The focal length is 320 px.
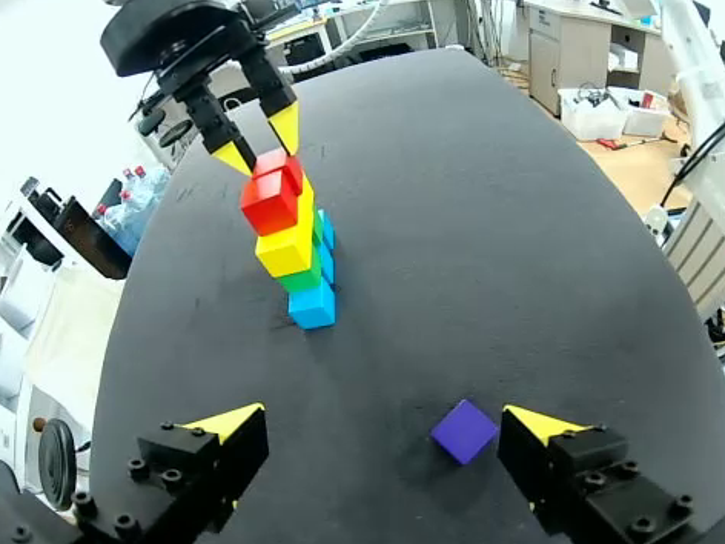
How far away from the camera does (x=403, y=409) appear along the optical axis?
0.701 ft

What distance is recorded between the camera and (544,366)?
0.20 m

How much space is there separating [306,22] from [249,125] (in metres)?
2.01

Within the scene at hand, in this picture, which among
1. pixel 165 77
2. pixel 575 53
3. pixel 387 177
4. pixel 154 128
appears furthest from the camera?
pixel 154 128

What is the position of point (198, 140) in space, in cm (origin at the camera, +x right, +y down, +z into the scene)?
(-39.9, -32.3, 66.9)

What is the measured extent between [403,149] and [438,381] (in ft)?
0.98

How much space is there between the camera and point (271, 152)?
23.5 cm

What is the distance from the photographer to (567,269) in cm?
24.1

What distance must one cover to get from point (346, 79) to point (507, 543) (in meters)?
0.79

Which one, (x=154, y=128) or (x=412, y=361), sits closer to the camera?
(x=412, y=361)

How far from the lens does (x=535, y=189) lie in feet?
1.00

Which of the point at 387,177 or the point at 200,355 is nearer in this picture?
the point at 200,355

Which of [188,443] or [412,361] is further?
[412,361]

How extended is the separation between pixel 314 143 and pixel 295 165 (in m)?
0.26

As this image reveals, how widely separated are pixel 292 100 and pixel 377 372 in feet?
0.68

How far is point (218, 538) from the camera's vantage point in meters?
0.18

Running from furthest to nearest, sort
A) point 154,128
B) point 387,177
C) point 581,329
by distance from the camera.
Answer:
point 154,128, point 387,177, point 581,329

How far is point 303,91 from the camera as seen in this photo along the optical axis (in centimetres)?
64.9

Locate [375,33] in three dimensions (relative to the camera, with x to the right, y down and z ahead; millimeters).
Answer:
(73, -1995, 2153)

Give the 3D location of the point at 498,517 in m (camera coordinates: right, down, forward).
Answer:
(0.086, 0.157, 0.150)

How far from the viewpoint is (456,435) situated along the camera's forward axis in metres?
0.17

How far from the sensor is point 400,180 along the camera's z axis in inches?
14.24

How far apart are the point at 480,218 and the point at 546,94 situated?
6.707 ft
